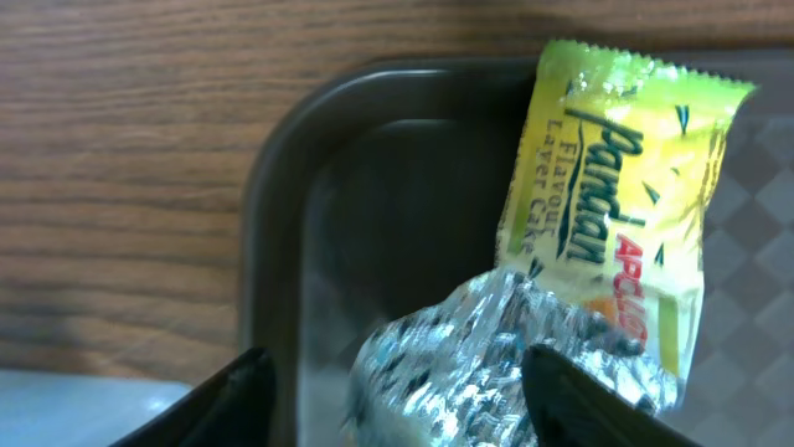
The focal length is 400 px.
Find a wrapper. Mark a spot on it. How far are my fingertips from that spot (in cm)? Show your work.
Where the fingertips would meet: pixel (395, 366), depth ≈ 9.5 cm
Wrapper: pixel (622, 150), depth ≈ 10.4 cm
Forward = object depth − fingertip depth = 10.4 − 9.5 = 0.9 cm
Right of the fingertips ≈ 5.9 cm
Down from the fingertips ≈ -5.3 cm
Total distance = √(forward² + right² + down²) = √(0.9² + 5.9² + (-5.3)²) = 8.0 cm
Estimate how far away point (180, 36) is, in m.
0.144
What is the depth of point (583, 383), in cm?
7.1
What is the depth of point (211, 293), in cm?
13.9
